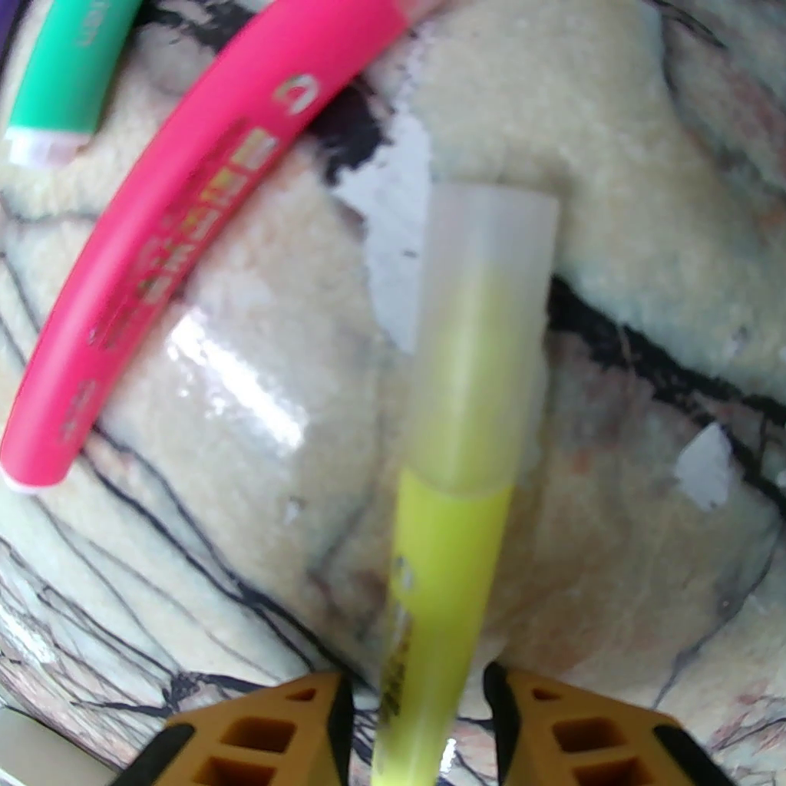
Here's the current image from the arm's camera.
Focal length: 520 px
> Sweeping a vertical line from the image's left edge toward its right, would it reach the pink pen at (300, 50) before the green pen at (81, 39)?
no
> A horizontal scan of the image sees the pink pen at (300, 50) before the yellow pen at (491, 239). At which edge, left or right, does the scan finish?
right
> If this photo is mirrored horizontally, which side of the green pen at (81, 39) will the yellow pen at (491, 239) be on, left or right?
left
